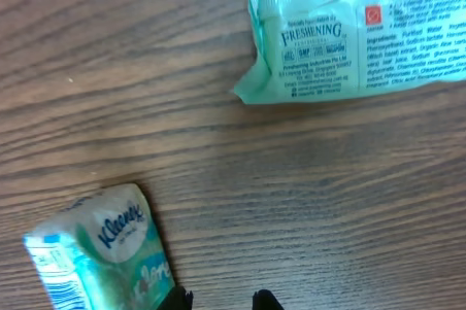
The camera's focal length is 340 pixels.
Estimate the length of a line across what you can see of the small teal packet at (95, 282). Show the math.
Physical span: about 5.1 cm
Endpoints: (52, 302), (163, 252)
Span in pixels = sqrt((163 - 52)^2 + (302 - 252)^2) = 122 px
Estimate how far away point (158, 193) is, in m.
0.16
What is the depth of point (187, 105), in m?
0.15
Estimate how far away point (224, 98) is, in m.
0.14
